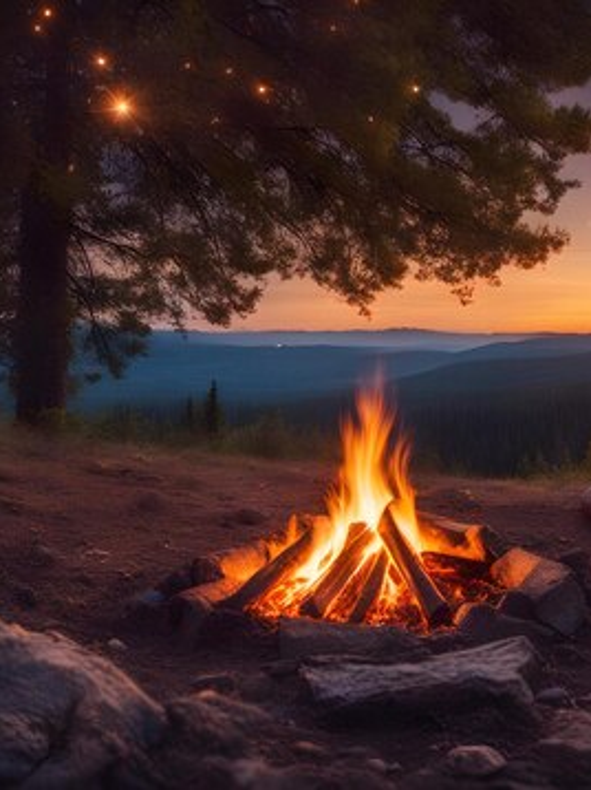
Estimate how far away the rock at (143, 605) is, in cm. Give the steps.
Edge pixels: (125, 605), (166, 605)
True span ≈ 27.6 cm
Span in pixels = 166 - 125 = 41 px
Focal length ≈ 950 px
Distance from the camera = focal length × true span / span in pixels = 950 × 27.6 / 41 = 639.5 cm
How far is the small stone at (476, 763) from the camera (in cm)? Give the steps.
Edge pixels: (445, 761), (508, 761)
True span ≈ 28.7 cm
Span in pixels = 508 - 445 = 63 px
Distance from the camera = focal length × true span / span in pixels = 950 × 28.7 / 63 = 432.8 cm
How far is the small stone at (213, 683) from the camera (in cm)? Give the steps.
Edge pixels: (191, 682), (235, 682)
True span ≈ 24.3 cm
Span in pixels = 235 - 191 = 44 px
Distance from the camera = focal length × true span / span in pixels = 950 × 24.3 / 44 = 524.7 cm
